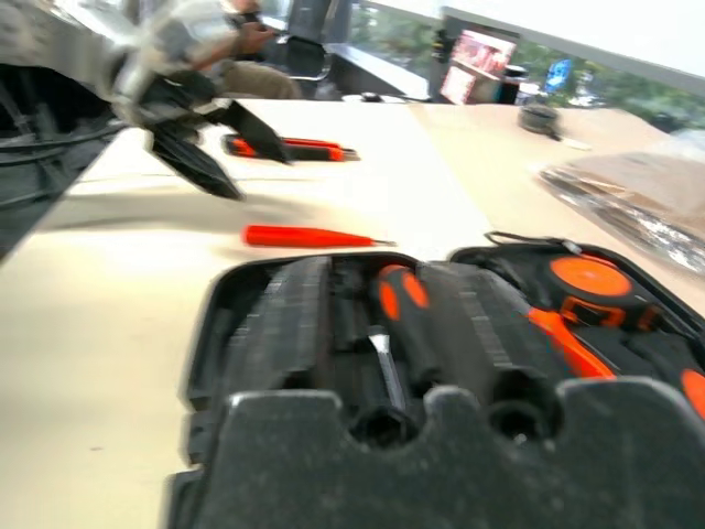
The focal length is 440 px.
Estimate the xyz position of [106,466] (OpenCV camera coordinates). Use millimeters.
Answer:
(-111, 94, 198)

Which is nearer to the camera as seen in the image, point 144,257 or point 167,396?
point 167,396

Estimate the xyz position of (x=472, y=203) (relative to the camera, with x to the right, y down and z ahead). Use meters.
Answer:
(0.126, -0.060, 0.442)

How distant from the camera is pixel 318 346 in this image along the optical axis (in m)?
0.08

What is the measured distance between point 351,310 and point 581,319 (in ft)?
0.47

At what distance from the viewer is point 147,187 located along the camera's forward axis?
0.41 meters

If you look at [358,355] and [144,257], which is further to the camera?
[144,257]

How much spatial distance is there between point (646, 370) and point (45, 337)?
33.8 centimetres

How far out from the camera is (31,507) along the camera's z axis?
0.597ft

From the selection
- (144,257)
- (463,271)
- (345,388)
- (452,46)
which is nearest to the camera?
(463,271)

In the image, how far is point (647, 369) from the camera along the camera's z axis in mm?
229

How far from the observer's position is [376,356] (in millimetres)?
241

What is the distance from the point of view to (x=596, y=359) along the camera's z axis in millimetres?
229

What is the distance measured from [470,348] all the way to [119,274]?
29.1cm

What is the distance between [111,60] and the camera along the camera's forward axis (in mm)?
321

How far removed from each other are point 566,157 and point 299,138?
35.1 centimetres

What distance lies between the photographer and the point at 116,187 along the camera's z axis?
40.8 centimetres

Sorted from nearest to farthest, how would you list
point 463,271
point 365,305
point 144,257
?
point 463,271
point 365,305
point 144,257

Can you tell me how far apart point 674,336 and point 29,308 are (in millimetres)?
391

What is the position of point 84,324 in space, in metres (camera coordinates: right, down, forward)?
(-0.163, 0.038, 0.266)

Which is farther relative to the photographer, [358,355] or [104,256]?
[104,256]

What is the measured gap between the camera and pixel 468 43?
1148mm
